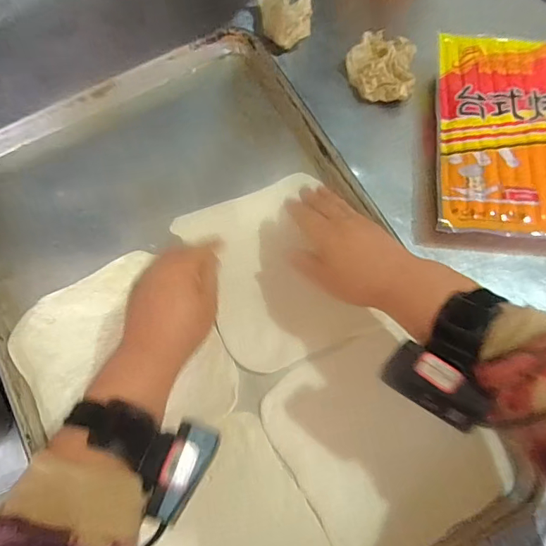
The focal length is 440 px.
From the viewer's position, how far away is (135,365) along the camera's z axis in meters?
0.31

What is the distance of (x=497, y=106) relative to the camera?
549 mm

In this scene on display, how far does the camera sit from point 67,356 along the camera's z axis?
436 mm

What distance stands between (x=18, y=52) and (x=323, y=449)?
0.68 metres

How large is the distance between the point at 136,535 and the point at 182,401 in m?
0.14

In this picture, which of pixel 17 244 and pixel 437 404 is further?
pixel 17 244

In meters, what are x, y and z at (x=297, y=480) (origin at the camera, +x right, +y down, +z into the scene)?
(0.022, 0.194, 0.391)

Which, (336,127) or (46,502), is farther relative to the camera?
(336,127)

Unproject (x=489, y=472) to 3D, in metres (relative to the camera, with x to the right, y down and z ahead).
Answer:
(0.201, 0.188, 0.398)

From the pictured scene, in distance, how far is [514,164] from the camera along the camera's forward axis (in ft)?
1.71

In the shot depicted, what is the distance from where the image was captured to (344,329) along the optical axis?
43.7 cm

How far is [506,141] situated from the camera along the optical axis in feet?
1.74

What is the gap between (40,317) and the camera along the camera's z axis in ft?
1.49

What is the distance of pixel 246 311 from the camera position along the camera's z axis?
451mm

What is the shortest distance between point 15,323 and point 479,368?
0.44 m

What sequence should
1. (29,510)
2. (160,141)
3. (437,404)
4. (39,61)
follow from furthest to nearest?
(39,61) > (160,141) > (437,404) > (29,510)

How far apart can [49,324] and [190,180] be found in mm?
220

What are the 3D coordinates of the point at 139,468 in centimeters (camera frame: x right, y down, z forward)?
(-9.2, 13.5, 28.9)

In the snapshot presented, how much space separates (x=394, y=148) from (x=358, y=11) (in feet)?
0.79

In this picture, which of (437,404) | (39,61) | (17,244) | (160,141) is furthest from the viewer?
(39,61)

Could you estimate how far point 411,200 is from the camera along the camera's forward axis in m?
0.54

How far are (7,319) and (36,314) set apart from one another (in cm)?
2.9

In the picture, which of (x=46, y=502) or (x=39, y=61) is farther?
(x=39, y=61)
